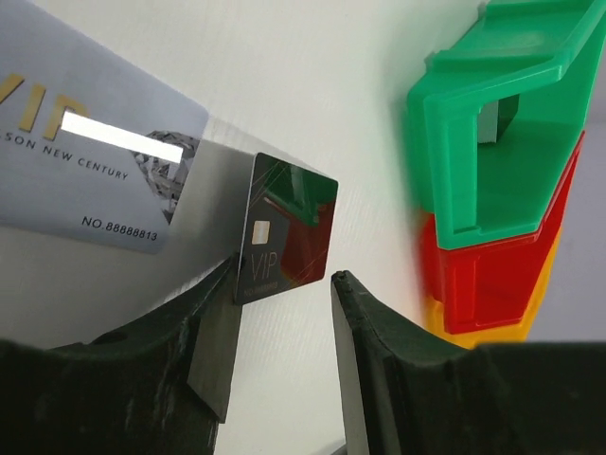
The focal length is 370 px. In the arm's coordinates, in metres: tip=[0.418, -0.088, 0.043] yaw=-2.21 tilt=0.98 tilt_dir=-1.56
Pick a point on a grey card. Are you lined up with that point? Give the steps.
Grey card: pixel (99, 139)
Where the gripper would land if lowered straight down: (269, 270)
Offset right in the image: about -0.053 m
Offset up in the image: about 0.058 m
Image right, in the arm's axes = (cos(yaw), sin(yaw)) = (cos(-2.21), sin(-2.21)) = (-0.597, -0.803)
Image up, in the arm's axes = (-sin(yaw), cos(yaw)) = (0.803, -0.597)
Move = offset right * image right + offset up * image up = -0.053 * (-0.597, -0.803) + 0.058 * (0.803, -0.597) = (0.078, 0.008) m
Target = tip + move = (0.418, -0.088) + (0.078, 0.008) = (0.496, -0.080) m
Distance to move = sqrt(0.078^2 + 0.008^2) = 0.078 m
Lined up (within 0.02 m)? 0.078 >= 0.02, so no
